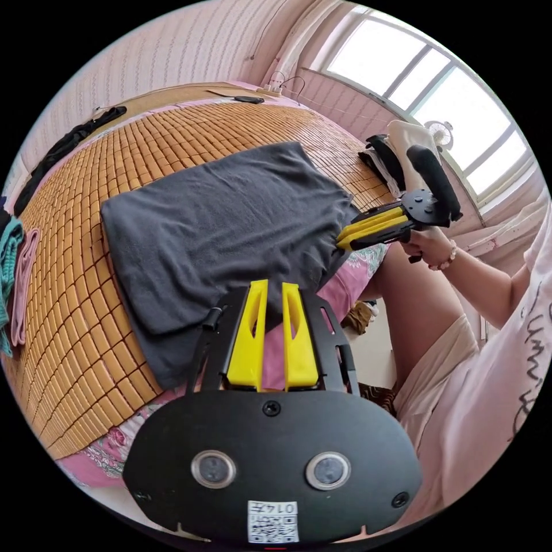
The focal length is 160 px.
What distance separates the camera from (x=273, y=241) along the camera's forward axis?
0.226 m

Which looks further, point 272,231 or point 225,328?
point 272,231

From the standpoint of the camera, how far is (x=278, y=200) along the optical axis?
0.259 metres

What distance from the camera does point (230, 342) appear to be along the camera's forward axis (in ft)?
0.241

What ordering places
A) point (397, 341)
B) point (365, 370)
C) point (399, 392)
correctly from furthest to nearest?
point (365, 370), point (397, 341), point (399, 392)

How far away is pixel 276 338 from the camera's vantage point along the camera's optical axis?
0.185 metres

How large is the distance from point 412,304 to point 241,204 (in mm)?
389

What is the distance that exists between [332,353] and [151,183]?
34.4 centimetres

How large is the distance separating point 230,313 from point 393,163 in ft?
2.407

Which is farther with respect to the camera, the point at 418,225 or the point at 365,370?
the point at 365,370

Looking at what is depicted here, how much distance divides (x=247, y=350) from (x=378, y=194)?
590 millimetres

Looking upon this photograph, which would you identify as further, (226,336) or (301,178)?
(301,178)

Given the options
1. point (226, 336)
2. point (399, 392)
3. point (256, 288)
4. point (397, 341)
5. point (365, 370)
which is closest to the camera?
point (226, 336)

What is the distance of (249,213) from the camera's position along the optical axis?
0.759 feet

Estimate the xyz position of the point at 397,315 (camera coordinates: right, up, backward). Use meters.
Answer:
(0.274, -0.078, -0.308)

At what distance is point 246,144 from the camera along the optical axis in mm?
314

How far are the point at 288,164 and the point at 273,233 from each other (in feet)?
0.658

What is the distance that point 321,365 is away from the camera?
0.065 meters

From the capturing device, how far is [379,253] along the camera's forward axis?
0.336m

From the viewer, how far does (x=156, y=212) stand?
0.606ft

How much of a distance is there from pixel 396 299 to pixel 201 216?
0.428m

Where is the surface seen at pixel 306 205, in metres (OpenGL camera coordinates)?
(0.050, 0.140, -0.276)

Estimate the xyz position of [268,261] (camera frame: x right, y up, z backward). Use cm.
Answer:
(-1.5, 2.7, -21.2)
